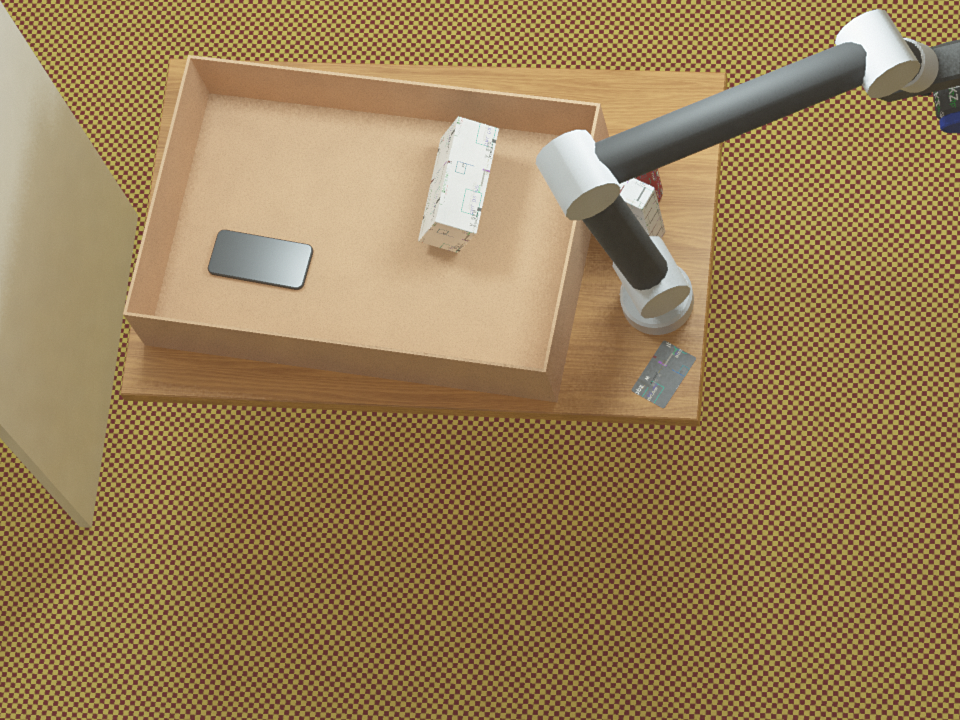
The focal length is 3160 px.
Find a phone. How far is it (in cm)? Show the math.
Position in the image: (260, 259)
Opposite edges: (212, 251), (308, 268)
Size in the image = √((308 - 212)² + (268 - 251)²) = 97 px
True size ≈ 14.3 cm
Depth = focal length · true size / size in the image = 3160 · 14.3 / 97 = 465.9 cm
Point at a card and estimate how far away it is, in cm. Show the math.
Position in the image: (663, 374)
Opposite edges: (647, 399), (679, 349)
Size in the image = √((679 - 647)² + (399 - 349)²) = 59 px
True size ≈ 8.4 cm
Depth = focal length · true size / size in the image = 3160 · 8.4 / 59 = 449.9 cm
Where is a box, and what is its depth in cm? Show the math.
Position in the image: (458, 185)
Opposite edges: (444, 248), (472, 121)
Size in the image = √((472 - 444)² + (248 - 121)²) = 130 px
True size ≈ 18.2 cm
Depth = focal length · true size / size in the image = 3160 · 18.2 / 130 = 442.4 cm
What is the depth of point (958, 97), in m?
4.193
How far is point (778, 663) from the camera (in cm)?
481.7
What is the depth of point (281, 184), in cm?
452.6
